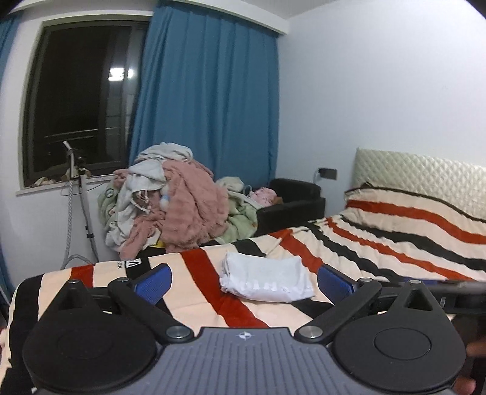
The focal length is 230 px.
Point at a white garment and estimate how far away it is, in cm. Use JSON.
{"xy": [247, 276], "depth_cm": 64.9}
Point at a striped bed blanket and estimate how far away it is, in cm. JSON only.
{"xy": [388, 235], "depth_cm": 100.4}
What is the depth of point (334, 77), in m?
1.540
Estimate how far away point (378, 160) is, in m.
1.325
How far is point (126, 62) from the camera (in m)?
1.407
